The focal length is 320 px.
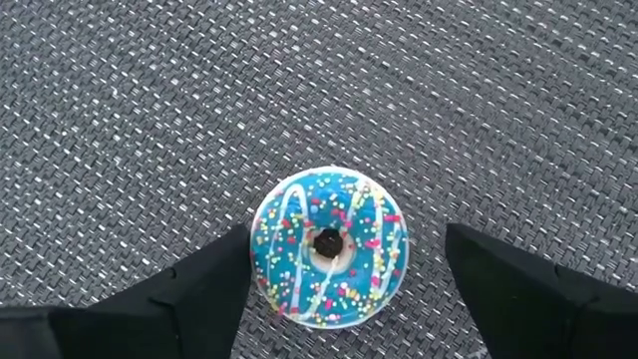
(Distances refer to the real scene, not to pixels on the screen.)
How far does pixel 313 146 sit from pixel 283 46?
0.038 m

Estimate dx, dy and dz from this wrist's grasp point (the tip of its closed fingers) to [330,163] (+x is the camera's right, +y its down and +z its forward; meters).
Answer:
(-0.008, -0.025, 0.001)

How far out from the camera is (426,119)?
0.110 m

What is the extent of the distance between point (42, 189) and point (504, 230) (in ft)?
0.529

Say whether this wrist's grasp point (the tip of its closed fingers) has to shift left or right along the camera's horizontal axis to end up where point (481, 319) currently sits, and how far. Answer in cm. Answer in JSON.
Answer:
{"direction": "right", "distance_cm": 3.3}

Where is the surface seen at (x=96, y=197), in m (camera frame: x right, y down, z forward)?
(-0.081, 0.006, 0.115)

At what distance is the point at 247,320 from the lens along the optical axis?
0.106m

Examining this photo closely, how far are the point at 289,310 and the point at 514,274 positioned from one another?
0.190 feet

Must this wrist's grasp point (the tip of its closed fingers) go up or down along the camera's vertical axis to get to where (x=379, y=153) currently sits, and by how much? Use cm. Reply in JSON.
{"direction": "up", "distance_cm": 2.8}

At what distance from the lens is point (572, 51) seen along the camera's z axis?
0.360 feet

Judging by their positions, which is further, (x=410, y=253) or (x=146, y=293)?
(x=410, y=253)

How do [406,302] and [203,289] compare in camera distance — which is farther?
[406,302]

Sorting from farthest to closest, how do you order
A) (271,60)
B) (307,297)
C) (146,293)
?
(271,60)
(307,297)
(146,293)

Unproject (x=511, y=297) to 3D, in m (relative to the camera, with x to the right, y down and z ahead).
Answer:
(0.044, 0.027, 0.076)

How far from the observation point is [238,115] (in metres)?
0.115

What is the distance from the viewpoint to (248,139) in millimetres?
113

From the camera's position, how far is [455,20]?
0.114 meters

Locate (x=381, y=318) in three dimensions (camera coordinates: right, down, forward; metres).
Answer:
(0.019, 0.044, 0.104)

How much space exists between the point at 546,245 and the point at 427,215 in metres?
0.039

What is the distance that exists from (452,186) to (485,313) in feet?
0.130

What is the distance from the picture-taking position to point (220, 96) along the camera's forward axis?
116 millimetres

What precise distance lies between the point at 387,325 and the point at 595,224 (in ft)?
0.243

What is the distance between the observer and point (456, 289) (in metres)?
0.103

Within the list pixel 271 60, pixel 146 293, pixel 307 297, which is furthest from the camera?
pixel 271 60

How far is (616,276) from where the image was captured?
10.1cm

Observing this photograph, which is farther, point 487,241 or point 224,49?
point 224,49

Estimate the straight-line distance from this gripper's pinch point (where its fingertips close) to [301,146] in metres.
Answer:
0.036
